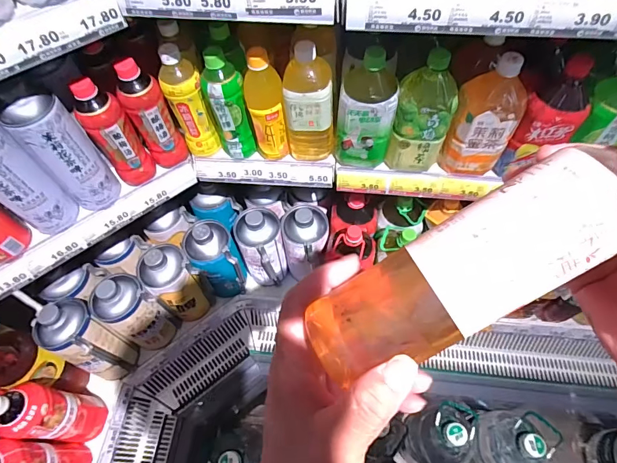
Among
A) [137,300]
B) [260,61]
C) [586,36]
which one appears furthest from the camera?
[137,300]

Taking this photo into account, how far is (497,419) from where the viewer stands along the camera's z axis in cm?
95.8

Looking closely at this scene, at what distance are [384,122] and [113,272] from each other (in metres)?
0.668

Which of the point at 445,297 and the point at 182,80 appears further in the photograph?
the point at 182,80

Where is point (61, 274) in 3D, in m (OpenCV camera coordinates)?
(-0.513, 0.090, 0.816)

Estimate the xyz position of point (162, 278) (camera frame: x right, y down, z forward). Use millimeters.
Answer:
(-308, 99, 830)

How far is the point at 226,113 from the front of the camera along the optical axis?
636mm

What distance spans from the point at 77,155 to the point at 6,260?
0.723 feet

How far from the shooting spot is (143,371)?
948mm

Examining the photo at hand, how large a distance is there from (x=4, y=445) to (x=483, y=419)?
1018 mm

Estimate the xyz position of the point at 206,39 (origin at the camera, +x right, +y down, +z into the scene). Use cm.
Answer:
(-17.0, -31.9, 65.2)

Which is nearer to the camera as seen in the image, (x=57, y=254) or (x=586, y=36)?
(x=586, y=36)

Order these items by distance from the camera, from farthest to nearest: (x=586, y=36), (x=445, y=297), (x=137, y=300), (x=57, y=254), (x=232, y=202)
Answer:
(x=232, y=202) > (x=137, y=300) > (x=57, y=254) > (x=586, y=36) > (x=445, y=297)

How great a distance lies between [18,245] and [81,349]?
266 mm

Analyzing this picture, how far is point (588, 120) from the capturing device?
576 mm

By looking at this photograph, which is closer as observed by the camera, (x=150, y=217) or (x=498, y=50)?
(x=498, y=50)

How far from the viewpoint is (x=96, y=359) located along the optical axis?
2.717ft

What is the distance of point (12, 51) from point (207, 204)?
0.511m

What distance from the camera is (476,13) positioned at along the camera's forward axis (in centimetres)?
44.0

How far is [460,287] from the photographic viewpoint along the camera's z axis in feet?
0.666

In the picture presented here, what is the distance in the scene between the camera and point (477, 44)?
597 mm

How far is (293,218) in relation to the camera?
867mm

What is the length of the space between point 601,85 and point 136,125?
0.715 m
